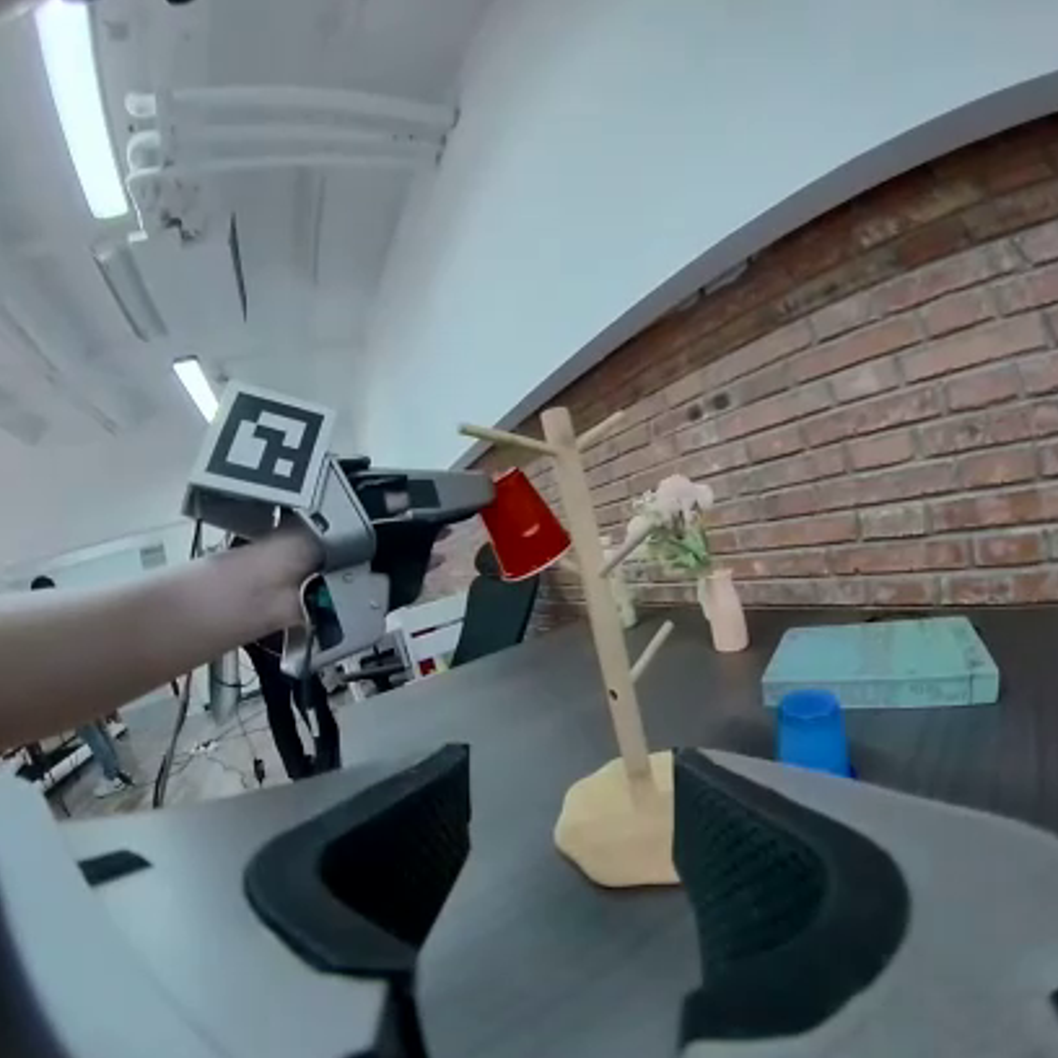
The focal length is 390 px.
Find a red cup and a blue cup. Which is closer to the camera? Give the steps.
Red cup: at (525, 525), depth: about 30.5 cm
Blue cup: at (812, 732), depth: about 24.8 cm
Depths: 24.8 < 30.5
Closer to the camera: blue cup
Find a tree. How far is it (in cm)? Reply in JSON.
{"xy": [610, 685], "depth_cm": 28.6}
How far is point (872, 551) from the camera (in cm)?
57.0
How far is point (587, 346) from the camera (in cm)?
87.6
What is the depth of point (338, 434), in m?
4.452
